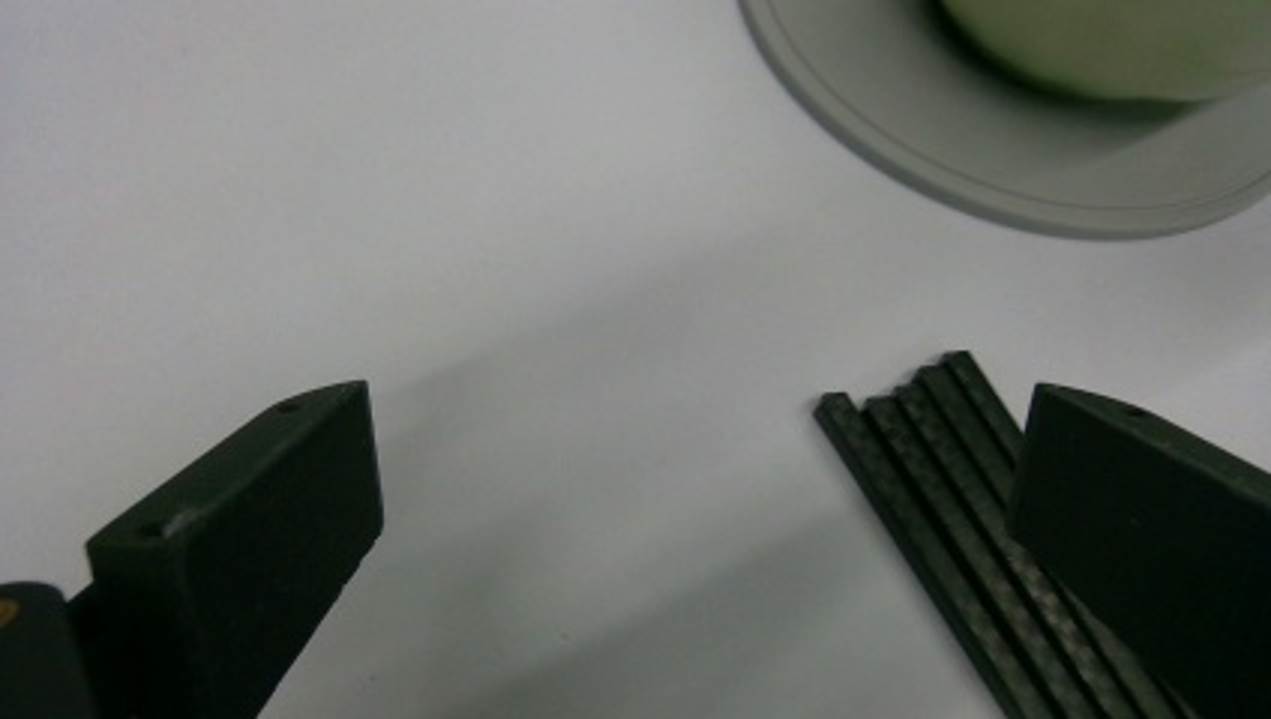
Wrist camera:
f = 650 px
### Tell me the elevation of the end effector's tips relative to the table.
1.5cm

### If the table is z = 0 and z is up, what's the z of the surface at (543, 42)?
0.0cm

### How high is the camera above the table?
12.2cm

